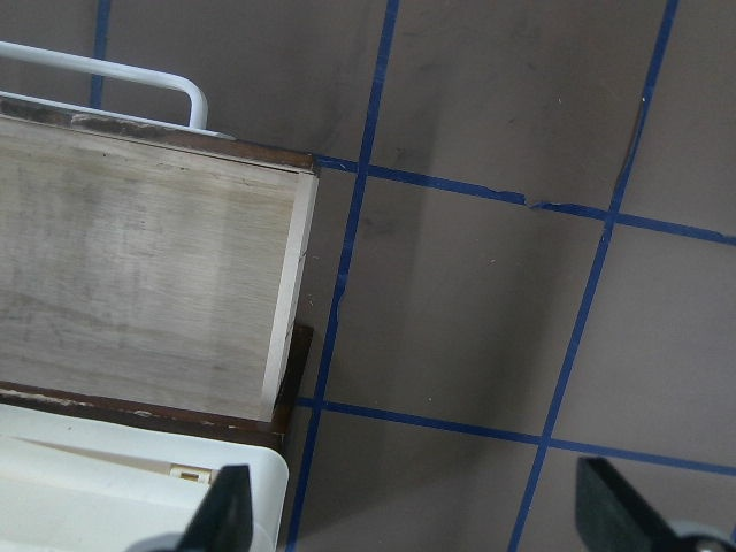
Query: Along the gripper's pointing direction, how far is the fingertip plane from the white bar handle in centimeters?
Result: 18.3 cm
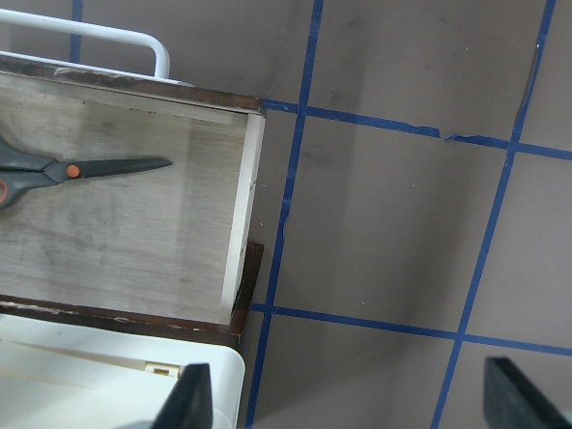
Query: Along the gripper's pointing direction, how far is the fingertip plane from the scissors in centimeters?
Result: 20.8 cm
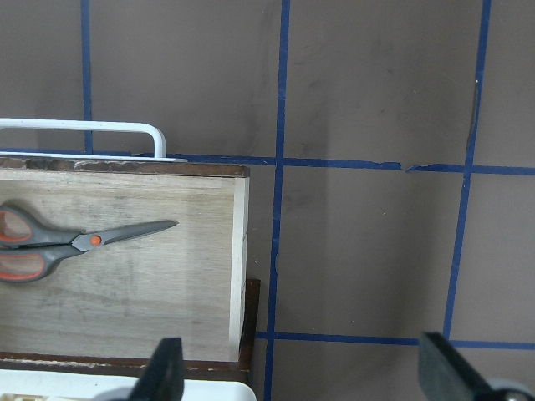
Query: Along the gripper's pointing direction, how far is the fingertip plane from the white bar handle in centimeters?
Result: 19.7 cm
